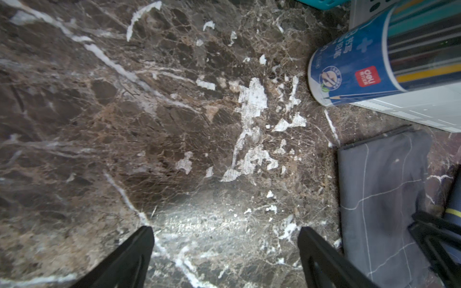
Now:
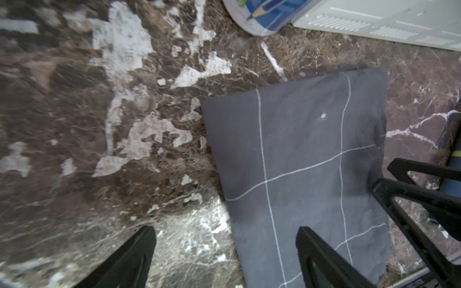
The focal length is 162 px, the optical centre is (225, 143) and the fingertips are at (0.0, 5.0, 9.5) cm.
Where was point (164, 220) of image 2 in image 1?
[252, 221]
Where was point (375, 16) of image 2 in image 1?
[398, 106]
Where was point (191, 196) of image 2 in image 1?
[271, 207]
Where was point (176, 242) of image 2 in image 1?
[255, 240]
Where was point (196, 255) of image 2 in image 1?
[265, 254]
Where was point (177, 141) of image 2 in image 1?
[269, 166]
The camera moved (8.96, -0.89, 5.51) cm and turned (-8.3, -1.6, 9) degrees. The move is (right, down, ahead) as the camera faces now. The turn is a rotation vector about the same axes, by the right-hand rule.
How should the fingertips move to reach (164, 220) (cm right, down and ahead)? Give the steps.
Same point in image 1: (252, 221)
Lens distortion: small
With the camera's turn undone = (252, 221) rotated by (8.3, 1.6, -9) degrees = (265, 189)
Shift in x = 265 - 164 = 101 px
Pixels from centre = 265 - 225 = 40 px
Depth = (focal length * move right - pixels from centre * move ahead) / shift = (162 * 8.96 - 40 * 5.51) / 101 = (1451.52 - 220.4) / 101 = 1231.12 / 101 = 12.2 cm
Right of the camera: about -4.6 cm
Down from the camera: about 5.5 cm
Offset = (right, down, depth) - fingertips = (-4.6, 5.5, 12.2) - (0.0, 5.0, 9.5) = (-4.6, 0.5, 2.7) cm
Between the fingers? no
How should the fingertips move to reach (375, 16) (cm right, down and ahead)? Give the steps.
Same point in image 1: (398, 106)
Lens distortion: small, but non-square pixels can throw off triangulation
Depth: about 12.9 cm
Right of the camera: about 12.0 cm
Down from the camera: about -9.5 cm
Offset = (right, down, depth) - fingertips = (12.0, -9.5, 12.9) - (0.0, 5.0, 9.5) = (12.0, -14.5, 3.4) cm
Between the fingers? no
